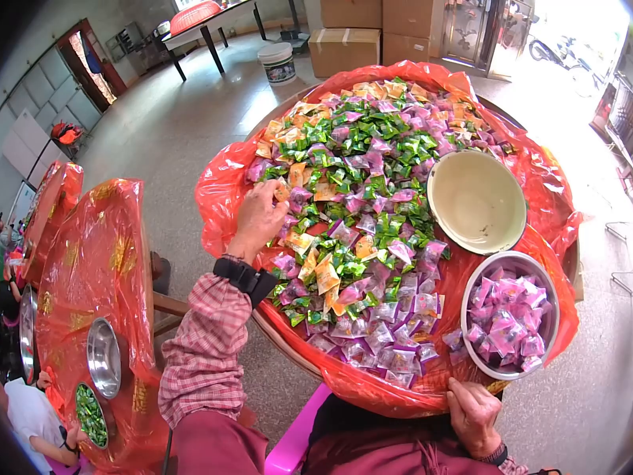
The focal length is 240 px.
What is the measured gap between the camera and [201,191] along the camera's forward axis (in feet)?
1.436

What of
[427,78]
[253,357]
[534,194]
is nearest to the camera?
[534,194]

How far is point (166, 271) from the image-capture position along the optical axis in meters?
1.138

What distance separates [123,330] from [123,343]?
3.8 centimetres

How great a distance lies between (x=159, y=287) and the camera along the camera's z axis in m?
1.091

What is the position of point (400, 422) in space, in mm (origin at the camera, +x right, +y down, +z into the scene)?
(146, 335, 325)

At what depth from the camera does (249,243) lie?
0.321 meters

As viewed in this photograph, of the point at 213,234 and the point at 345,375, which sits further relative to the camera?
the point at 213,234

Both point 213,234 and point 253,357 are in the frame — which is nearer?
point 213,234

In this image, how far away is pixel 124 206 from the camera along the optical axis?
60.3 cm

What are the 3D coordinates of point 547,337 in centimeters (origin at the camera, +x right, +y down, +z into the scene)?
(39.5, 17.4, 24.5)

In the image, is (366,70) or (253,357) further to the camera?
(253,357)

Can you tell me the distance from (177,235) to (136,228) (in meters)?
0.871

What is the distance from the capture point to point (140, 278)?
46.3cm

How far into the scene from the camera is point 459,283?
0.371 metres

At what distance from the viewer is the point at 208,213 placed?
16.96 inches

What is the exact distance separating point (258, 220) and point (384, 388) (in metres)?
0.309

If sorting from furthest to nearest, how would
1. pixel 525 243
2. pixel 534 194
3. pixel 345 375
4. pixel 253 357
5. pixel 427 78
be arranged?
pixel 253 357
pixel 427 78
pixel 534 194
pixel 525 243
pixel 345 375

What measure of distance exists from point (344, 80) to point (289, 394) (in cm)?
117.4

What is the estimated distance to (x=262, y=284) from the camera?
34.6 centimetres

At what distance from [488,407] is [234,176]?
0.630m

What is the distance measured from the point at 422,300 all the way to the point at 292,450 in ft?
1.345

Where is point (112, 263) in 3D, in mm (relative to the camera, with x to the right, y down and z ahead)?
(-640, 77, 557)
